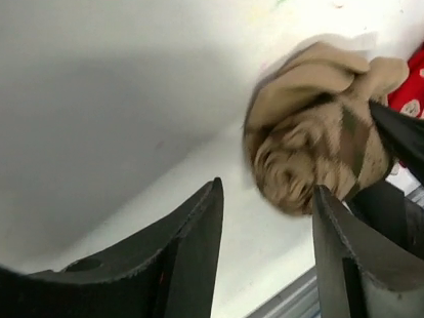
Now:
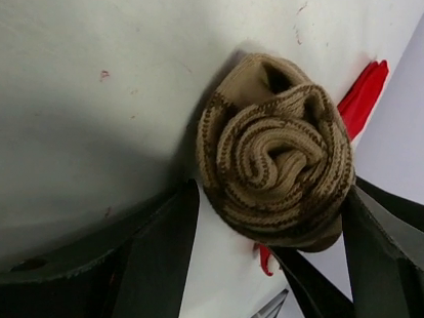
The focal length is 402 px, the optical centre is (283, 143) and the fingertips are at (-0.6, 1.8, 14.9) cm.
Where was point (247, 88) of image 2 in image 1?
[271, 107]
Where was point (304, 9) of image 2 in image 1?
out of view
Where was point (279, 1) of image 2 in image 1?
[290, 5]
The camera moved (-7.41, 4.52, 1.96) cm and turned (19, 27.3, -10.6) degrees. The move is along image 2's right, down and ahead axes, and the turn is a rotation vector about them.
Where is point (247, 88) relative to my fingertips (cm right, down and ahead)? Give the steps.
In image 1: (271, 107)
Lens distortion: small
With the camera's turn undone = (271, 107) rotated by (-19, -27.3, 10.6) degrees = (51, 227)
Disparity in x = 51 − 247 = -196 px
Pixels from centre = 51 − 283 = -232 px
Depth = (focal length × move right − pixels from centre × move ahead) ÷ disparity = (402 × (-7.41) − (-232) × 1.96) ÷ (-196) = (-2978.82 − (-454.72)) ÷ (-196) = -2524.1 ÷ (-196) = 12.9 cm
Right of the camera = (x − centre x) × depth ÷ focal length = (247 − 283) × 12.9 ÷ 402 = -1.2 cm
Down from the camera = (y − centre y) × depth ÷ focal length = (88 − 143) × 12.9 ÷ 402 = -1.8 cm
Offset = (right, down, depth) − fingertips = (-1.2, -1.8, 12.9) − (-0.6, 1.8, 14.9) = (-0.6, -3.6, -2.0) cm
If I closed now, would that point be between the fingertips? no
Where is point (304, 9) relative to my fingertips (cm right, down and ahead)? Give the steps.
In image 1: out of view, so can't triangulate
Depth by eye ≈ 17.7 cm
Right of the camera = (x − centre x) × depth ÷ focal length = (304 − 283) × 17.7 ÷ 402 = 0.9 cm
Down from the camera = (y − centre y) × depth ÷ focal length = (9 − 143) × 17.7 ÷ 402 = -5.9 cm
Offset = (right, down, depth) − fingertips = (0.9, -5.9, 17.7) − (-0.6, 1.8, 14.9) = (1.5, -7.7, 2.8) cm
If I closed now, would that point be between the fingertips? no
